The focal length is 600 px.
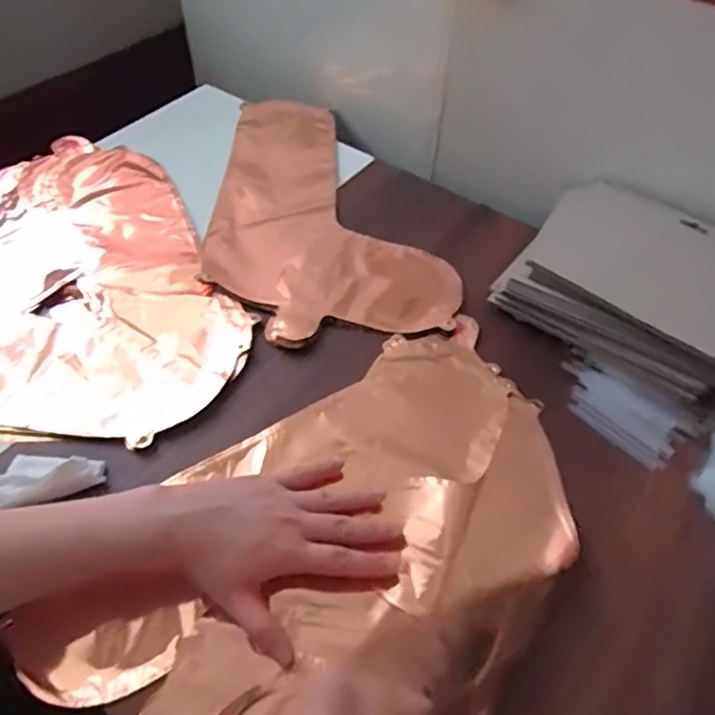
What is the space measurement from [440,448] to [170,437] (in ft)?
0.701

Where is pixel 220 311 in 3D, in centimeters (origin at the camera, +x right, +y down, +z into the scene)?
(-12.7, -4.3, 55.8)

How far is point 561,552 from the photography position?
403 millimetres

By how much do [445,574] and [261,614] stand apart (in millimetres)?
125

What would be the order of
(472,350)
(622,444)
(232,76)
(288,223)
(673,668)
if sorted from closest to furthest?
(673,668), (622,444), (472,350), (288,223), (232,76)

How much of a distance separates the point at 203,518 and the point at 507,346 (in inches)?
12.08

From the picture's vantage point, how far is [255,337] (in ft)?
1.775

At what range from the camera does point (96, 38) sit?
1.112m

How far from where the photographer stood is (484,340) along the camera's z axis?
0.554 meters

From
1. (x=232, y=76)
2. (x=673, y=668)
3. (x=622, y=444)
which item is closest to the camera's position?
(x=673, y=668)

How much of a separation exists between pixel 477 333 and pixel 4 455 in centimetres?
40.4

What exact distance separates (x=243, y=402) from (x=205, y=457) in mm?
55

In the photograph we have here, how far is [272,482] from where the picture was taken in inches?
17.25

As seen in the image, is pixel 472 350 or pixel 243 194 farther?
pixel 243 194

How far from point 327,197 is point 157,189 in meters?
0.188

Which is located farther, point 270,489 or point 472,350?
point 472,350

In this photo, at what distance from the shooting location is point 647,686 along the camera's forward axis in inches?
15.10

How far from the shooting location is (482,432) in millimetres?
488

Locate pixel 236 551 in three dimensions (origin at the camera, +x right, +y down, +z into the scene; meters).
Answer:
(-0.079, 0.126, 0.397)

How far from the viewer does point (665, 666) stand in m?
0.391

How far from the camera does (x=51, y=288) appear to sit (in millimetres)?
565

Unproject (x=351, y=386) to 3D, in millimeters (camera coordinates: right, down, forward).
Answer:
(-5, 25, 520)

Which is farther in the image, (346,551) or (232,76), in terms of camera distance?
(232,76)
